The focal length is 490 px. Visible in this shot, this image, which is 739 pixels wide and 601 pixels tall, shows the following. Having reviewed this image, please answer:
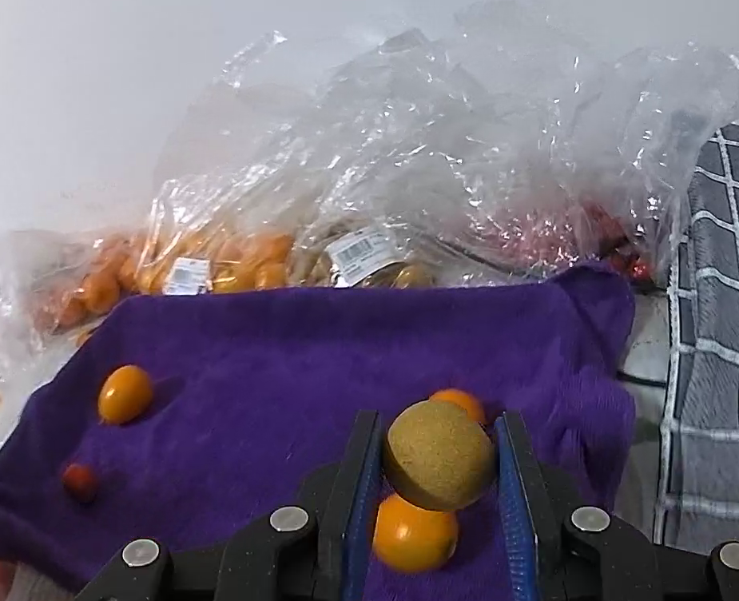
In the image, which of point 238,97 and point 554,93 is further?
point 238,97

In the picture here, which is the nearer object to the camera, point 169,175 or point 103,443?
point 103,443

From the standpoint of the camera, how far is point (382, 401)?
26.6cm

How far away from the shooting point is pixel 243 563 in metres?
0.069

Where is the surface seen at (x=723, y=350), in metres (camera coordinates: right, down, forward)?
(0.167, 0.024, 0.190)

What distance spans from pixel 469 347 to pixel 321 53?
0.946 feet

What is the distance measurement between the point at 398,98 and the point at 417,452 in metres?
0.306

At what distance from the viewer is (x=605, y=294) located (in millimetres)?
257

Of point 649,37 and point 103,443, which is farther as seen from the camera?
point 649,37

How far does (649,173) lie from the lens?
227mm

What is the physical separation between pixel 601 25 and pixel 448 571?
416 millimetres

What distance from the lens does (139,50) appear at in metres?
0.413

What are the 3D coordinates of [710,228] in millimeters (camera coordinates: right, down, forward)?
(187, -40, 224)

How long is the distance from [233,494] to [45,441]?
153 millimetres

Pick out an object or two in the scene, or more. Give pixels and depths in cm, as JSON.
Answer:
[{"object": "kiwi", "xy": [438, 456], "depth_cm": 10.3}]

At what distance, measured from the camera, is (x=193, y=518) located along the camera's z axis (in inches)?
8.84

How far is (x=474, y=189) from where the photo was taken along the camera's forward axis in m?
0.329

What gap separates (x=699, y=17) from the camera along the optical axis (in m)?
0.311
